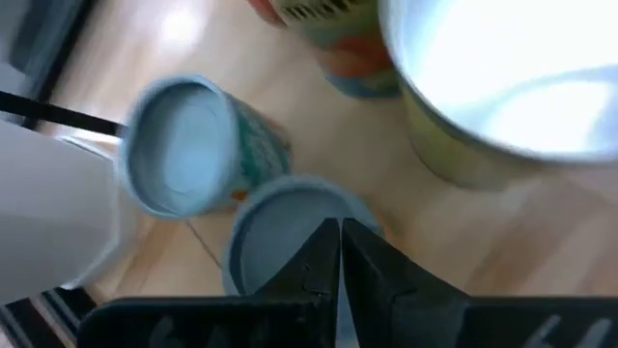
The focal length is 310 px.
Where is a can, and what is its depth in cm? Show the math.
Pixel: (205, 149)
Edges: (160, 216), (238, 100)
Size in the image = √((238 - 160)² + (216 - 100)²) = 140 px
True size ≈ 6.5 cm
Distance = focal length × true size / size in the image = 310 × 6.5 / 140 = 14.4 cm
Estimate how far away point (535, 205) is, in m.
0.186
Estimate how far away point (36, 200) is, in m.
0.185
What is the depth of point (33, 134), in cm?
21.6
